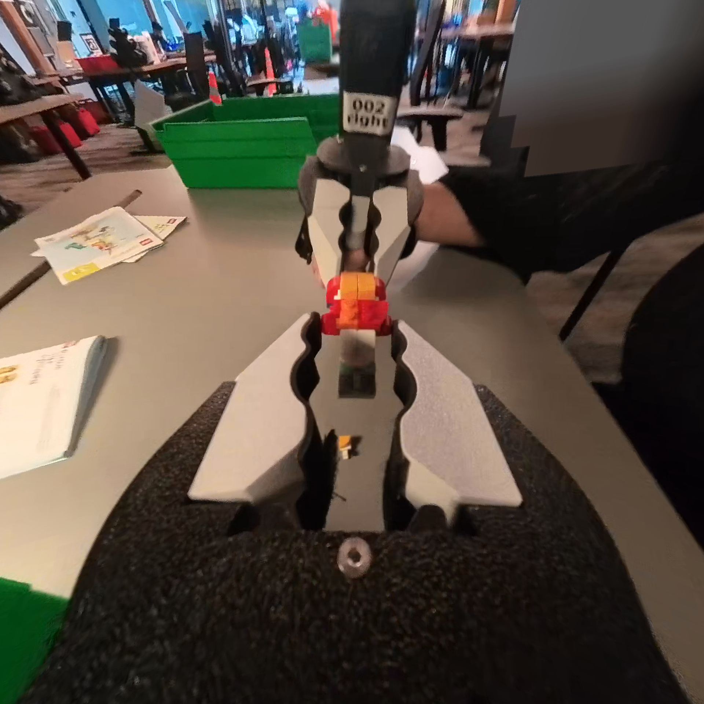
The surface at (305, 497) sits 0.18 meters from the camera.
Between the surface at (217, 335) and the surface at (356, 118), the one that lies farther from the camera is the surface at (217, 335).
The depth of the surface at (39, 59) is 4.53 meters.
